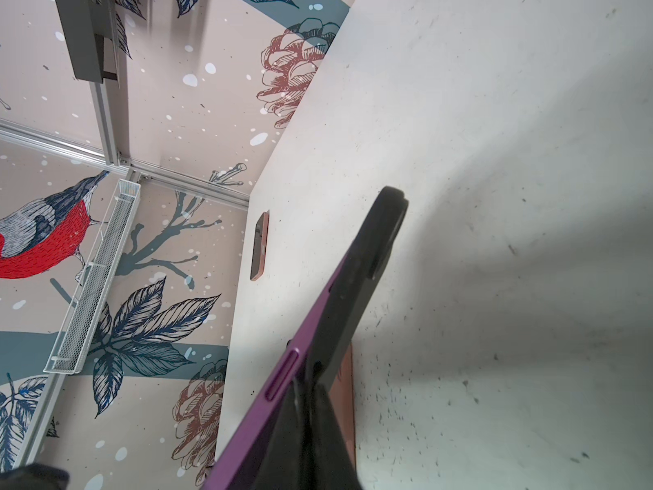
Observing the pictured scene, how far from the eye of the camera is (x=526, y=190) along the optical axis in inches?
6.68

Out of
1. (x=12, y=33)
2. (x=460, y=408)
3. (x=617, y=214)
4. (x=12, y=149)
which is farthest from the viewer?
(x=12, y=149)

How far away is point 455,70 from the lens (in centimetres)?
23.7

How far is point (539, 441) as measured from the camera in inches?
5.57

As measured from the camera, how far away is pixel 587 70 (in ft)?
0.512

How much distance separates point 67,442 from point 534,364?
86.3 centimetres

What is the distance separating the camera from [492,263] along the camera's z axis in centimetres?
17.8

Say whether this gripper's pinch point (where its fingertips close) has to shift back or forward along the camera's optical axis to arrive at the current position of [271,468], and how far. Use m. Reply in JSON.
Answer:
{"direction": "back", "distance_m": 0.034}

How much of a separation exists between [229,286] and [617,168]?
86.2cm

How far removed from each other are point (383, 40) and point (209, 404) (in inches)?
33.09

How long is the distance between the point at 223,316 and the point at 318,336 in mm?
806

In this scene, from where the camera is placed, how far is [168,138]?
742mm

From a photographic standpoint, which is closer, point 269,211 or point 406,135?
point 406,135

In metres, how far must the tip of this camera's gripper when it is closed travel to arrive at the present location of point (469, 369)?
0.127

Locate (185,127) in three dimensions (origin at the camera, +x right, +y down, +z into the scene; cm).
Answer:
(-38.3, -29.7, 71.1)

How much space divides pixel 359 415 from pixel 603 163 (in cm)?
23.3

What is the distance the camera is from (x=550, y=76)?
0.561 ft

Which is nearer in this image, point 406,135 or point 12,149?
point 406,135

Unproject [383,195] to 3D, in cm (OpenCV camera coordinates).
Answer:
(2.6, -2.1, 12.9)

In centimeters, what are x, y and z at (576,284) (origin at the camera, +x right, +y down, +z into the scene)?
(11.9, 1.8, 14.2)

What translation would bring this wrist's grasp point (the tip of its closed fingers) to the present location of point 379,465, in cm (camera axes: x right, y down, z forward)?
(4.8, 11.1, 12.5)

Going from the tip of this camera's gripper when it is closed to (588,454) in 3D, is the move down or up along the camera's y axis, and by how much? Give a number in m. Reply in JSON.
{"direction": "down", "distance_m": 0.034}

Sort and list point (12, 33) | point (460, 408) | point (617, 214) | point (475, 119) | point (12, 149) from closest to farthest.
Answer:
point (617, 214), point (460, 408), point (475, 119), point (12, 33), point (12, 149)

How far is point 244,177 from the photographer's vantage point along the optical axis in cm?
87.8

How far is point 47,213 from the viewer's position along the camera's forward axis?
0.672 meters

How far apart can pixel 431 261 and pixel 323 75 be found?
45.0 centimetres

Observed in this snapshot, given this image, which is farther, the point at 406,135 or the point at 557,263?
the point at 406,135
